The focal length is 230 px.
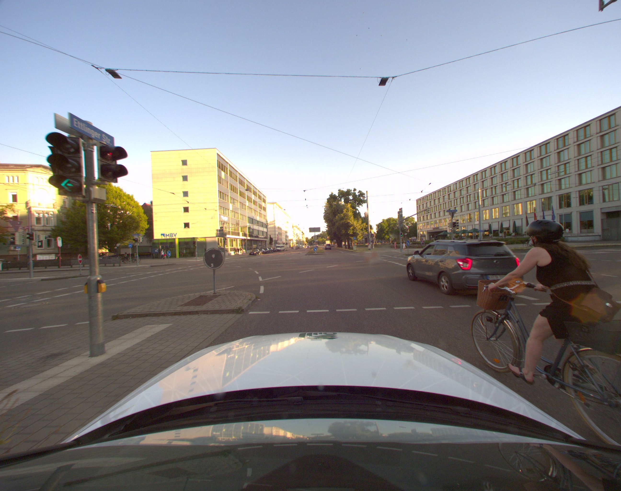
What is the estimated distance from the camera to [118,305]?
23.3 feet

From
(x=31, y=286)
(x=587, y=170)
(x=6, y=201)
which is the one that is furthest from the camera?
(x=587, y=170)

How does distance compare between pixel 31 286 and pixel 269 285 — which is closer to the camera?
pixel 269 285

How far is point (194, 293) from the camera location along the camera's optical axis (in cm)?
834

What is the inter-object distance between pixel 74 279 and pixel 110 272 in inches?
181

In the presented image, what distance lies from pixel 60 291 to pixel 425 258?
15975 mm

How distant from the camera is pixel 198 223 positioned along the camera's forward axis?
4900cm

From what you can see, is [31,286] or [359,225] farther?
[359,225]

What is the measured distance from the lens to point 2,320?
6.20 meters

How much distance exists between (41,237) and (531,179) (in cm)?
8448

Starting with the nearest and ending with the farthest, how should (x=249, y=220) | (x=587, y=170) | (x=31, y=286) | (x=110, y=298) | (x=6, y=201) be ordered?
(x=110, y=298)
(x=31, y=286)
(x=6, y=201)
(x=587, y=170)
(x=249, y=220)

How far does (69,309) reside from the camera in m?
6.95

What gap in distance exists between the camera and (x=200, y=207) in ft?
161

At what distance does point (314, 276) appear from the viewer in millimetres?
11369

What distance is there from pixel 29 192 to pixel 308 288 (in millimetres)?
58585

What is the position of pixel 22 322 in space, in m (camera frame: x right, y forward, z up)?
(-7.25, 5.76, -1.93)

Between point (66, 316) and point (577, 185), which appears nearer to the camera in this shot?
point (66, 316)

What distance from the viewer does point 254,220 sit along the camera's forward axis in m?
78.0

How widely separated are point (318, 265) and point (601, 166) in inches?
2403

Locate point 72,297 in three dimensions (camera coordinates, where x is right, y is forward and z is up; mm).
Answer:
(-9544, 9158, -2063)

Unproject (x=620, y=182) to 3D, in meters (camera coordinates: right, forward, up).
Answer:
(53.14, 40.42, 10.65)

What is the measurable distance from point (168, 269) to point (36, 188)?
43524 mm

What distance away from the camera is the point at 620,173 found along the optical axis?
133ft
